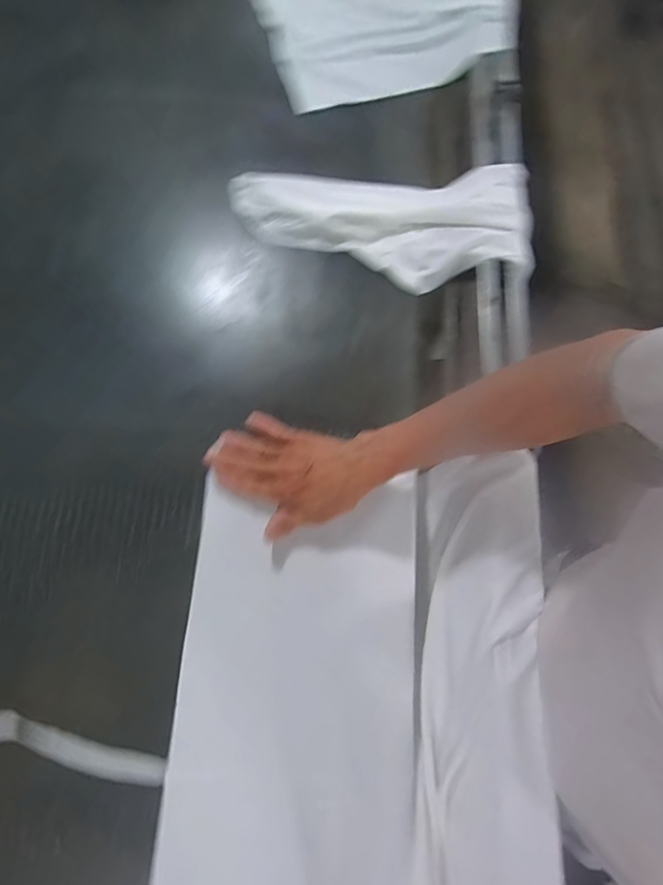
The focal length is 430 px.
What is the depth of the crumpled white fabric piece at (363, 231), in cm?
56.2
